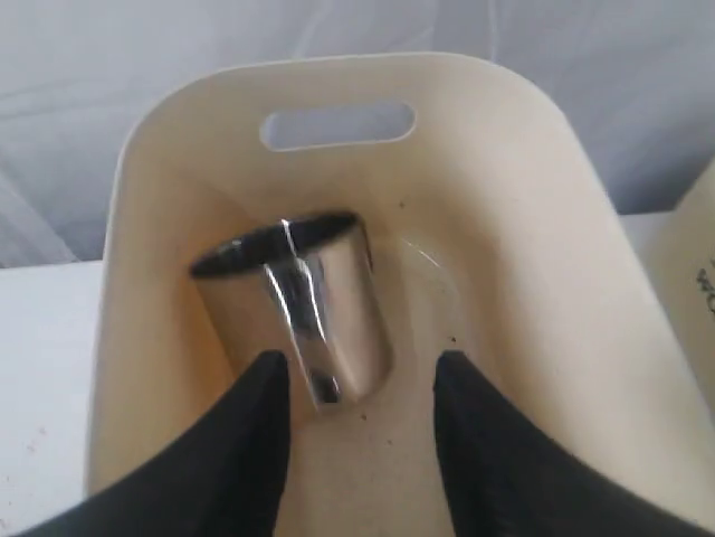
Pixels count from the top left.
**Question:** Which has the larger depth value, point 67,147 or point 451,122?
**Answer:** Point 67,147.

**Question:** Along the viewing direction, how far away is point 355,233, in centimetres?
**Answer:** 28.5 cm.

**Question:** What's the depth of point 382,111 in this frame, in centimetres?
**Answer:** 34.9 cm.

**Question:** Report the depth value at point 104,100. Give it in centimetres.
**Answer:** 32.2 cm.

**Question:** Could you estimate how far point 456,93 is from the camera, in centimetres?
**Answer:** 25.6 cm.

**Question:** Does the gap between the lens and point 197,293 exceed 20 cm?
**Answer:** Yes.

